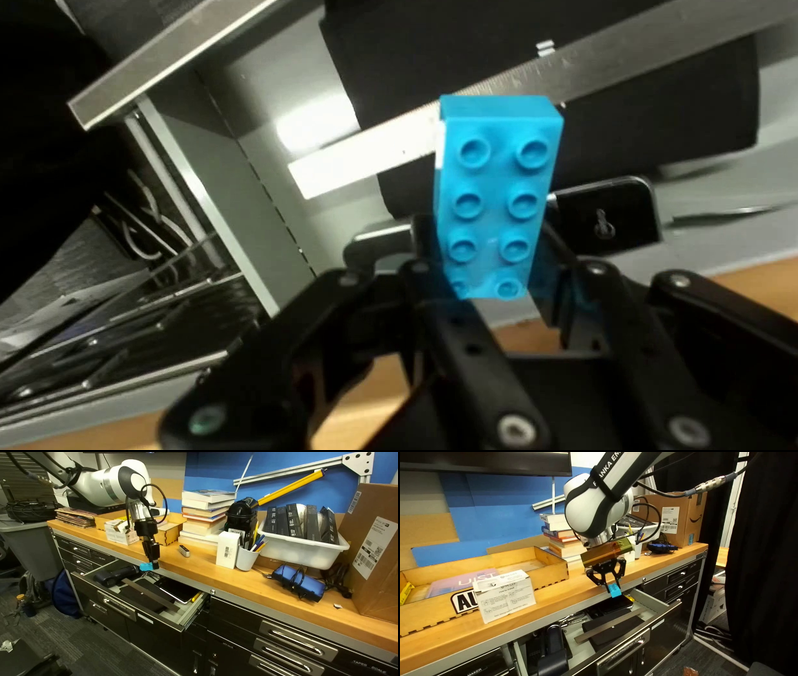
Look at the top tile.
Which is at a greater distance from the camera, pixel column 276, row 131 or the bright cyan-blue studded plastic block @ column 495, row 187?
Of the pair pixel column 276, row 131 and the bright cyan-blue studded plastic block @ column 495, row 187, the one farther out is pixel column 276, row 131.
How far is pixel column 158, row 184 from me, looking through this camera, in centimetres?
The depth of pixel column 158, row 184 is 148.3 centimetres.
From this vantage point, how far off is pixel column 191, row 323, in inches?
The distance from the camera to pixel column 191, row 323 is 20.1 inches.
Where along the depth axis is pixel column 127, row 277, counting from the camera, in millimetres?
The estimated depth of pixel column 127, row 277 from the camera is 1664 millimetres.
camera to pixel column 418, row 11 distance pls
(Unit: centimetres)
Pixel column 418, row 11 appears at a camera distance of 28.7 centimetres.
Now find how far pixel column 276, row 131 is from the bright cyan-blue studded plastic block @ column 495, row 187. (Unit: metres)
The real-world distance between the bright cyan-blue studded plastic block @ column 495, row 187 and pixel column 276, row 131 is approximately 0.249 metres.
